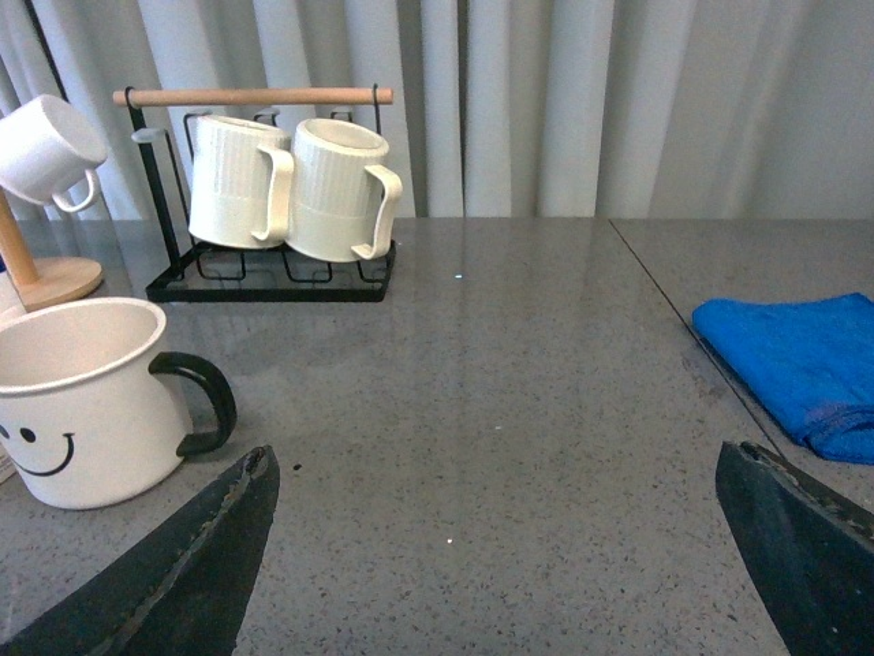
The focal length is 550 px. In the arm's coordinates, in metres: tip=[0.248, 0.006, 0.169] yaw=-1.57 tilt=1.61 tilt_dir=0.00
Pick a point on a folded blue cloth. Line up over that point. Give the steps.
Folded blue cloth: pixel (799, 361)
Going straight down, the gripper lands: below the image
Error right in the image: about 0.238 m
Error up in the image: about 0.243 m
Image right, in the arm's axes = (cos(yaw), sin(yaw)) = (cos(-1.57), sin(-1.57)) = (0.001, -1.000)
Image up, in the arm's axes = (-sin(yaw), cos(yaw)) = (1.000, 0.001)
Move = error right * image right + error up * image up = 0.238 * (0.001, -1.000) + 0.243 * (1.000, 0.001) = (0.243, -0.238) m
New position = tip + move = (0.248, 0.006) + (0.243, -0.238) = (0.491, -0.232) m
Distance to move = sqrt(0.243^2 + (-0.238)^2) = 0.340 m
Lined up to begin with (within 0.02 m)? 0.340 >= 0.02, so no
